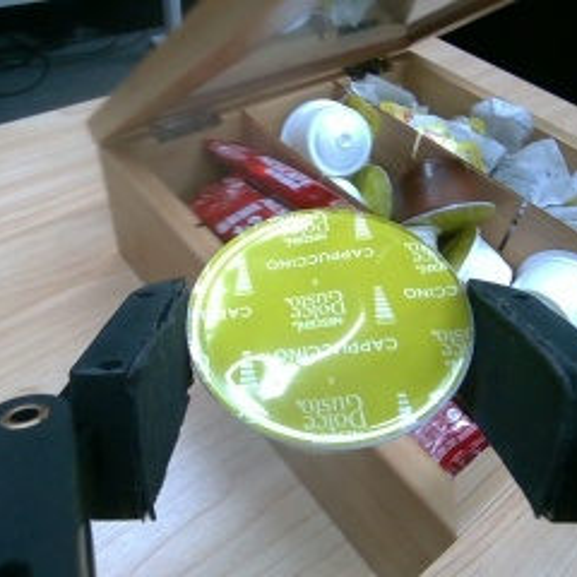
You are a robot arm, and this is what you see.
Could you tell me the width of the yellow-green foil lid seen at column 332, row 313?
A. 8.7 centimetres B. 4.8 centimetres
B. 4.8 centimetres
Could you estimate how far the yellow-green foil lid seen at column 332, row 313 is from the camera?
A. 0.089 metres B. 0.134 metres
A. 0.089 metres
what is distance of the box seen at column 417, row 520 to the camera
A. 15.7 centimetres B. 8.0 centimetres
A. 15.7 centimetres
